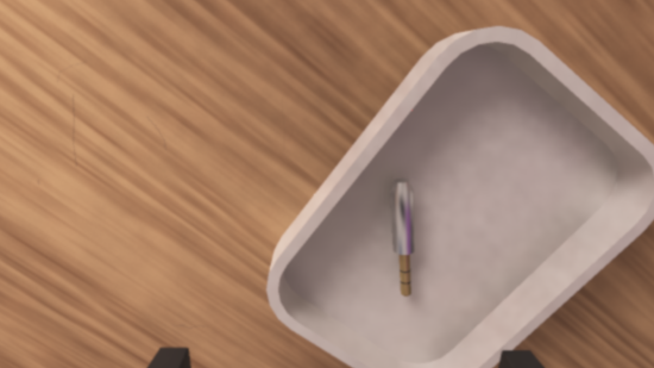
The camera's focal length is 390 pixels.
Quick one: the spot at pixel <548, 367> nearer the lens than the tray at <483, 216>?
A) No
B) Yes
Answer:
A) No
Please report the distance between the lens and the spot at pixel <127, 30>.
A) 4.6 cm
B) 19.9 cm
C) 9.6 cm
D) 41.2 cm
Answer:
B) 19.9 cm
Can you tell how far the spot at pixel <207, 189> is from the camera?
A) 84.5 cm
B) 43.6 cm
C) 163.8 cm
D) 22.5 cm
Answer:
D) 22.5 cm
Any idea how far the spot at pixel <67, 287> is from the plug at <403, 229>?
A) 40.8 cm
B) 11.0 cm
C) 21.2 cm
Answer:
C) 21.2 cm
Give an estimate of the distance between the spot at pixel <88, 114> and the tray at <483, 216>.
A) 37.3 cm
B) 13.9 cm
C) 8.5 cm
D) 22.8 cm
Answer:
D) 22.8 cm
